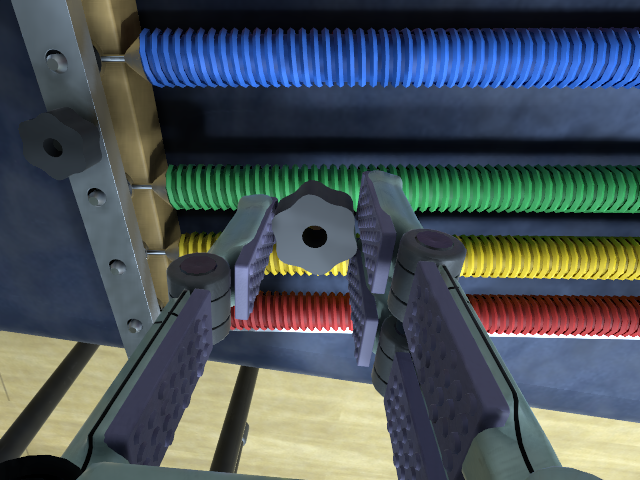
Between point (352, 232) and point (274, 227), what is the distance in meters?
0.026

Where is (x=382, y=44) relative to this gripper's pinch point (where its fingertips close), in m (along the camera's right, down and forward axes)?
(0.030, -0.091, 0.048)

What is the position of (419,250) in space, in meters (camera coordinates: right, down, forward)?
(0.022, 0.002, 0.086)

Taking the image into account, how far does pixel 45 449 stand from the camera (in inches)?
63.00

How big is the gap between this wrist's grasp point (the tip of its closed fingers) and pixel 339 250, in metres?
0.011

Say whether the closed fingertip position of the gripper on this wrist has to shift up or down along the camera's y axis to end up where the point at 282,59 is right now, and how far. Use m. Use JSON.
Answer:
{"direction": "up", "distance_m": 0.085}

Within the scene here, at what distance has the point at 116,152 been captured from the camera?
208 millimetres

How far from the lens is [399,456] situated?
86mm

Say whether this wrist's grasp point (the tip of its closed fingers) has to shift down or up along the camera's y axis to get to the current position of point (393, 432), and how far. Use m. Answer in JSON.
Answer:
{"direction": "down", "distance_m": 0.042}

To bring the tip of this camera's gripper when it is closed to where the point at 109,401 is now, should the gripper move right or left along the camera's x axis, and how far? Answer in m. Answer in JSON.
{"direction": "left", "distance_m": 0.031}

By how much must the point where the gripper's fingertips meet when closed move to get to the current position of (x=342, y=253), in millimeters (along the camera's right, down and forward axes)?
(10, 2, 7)

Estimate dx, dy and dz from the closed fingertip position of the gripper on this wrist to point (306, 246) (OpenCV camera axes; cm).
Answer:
(-0.3, 0.0, 0.6)

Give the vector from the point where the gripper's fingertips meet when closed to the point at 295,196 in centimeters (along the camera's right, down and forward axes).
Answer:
(-0.6, -1.7, 0.6)

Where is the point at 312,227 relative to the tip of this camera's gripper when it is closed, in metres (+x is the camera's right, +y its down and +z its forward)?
(-0.001, -0.007, 0.020)

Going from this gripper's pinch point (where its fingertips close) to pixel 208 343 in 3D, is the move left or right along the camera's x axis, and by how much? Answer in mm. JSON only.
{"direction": "left", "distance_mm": 24}

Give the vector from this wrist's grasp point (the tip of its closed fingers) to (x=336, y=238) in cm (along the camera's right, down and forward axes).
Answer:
(0.8, -0.3, 0.4)

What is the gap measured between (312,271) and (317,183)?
31 mm

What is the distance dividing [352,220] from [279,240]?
0.026 m

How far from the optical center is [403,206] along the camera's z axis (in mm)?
110

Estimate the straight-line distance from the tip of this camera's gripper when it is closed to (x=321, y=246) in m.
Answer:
0.007
